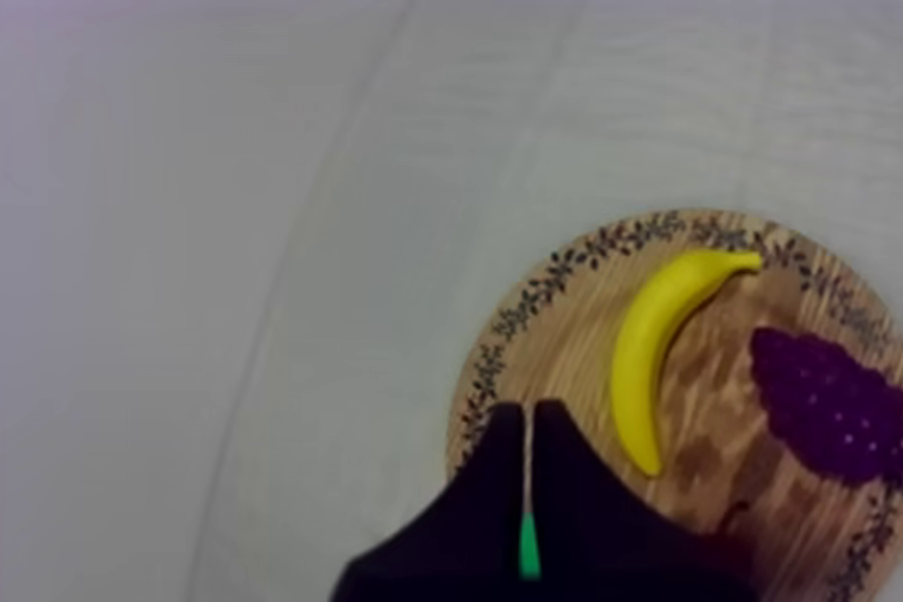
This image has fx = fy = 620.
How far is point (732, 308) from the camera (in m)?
0.400
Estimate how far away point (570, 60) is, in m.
0.503
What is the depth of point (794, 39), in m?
0.429
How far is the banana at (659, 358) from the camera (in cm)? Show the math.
Physical size ≈ 13.6 cm
Edge pixels: (619, 439), (713, 250)
Size in pixels = √((713 - 619)² + (439 - 250)²) = 211 px
Distance from the camera = focal length · physical size / size in pixels = 620 · 13.6 / 211 = 40.0 cm
